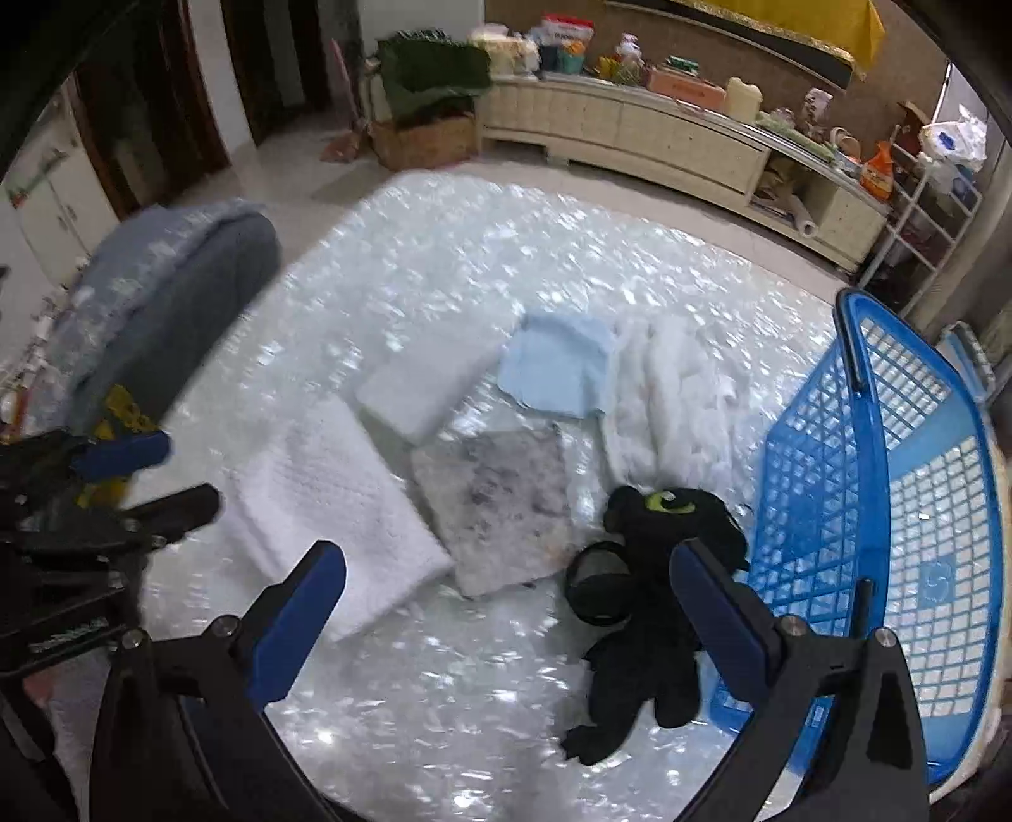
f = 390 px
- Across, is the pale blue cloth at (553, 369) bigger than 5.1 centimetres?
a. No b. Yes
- b. Yes
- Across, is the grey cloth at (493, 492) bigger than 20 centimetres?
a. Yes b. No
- b. No
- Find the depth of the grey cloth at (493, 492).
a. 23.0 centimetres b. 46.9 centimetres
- a. 23.0 centimetres
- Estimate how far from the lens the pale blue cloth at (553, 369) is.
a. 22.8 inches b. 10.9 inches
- b. 10.9 inches
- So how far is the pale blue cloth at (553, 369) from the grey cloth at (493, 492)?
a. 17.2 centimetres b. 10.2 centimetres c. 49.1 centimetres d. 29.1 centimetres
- b. 10.2 centimetres
